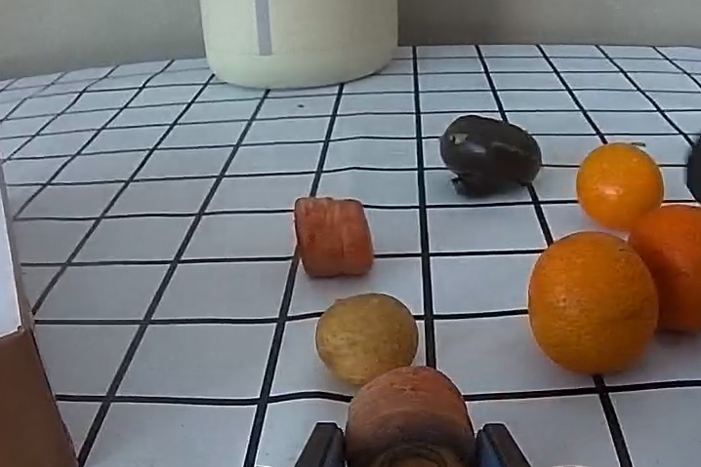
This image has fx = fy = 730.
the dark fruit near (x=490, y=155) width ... 1.7 inches.
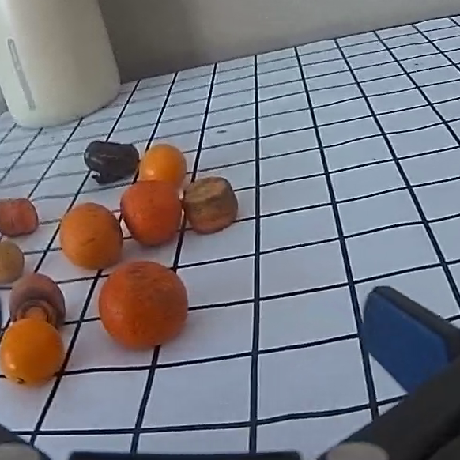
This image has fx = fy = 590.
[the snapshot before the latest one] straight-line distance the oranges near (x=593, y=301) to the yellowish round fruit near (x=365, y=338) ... 2.4 inches.
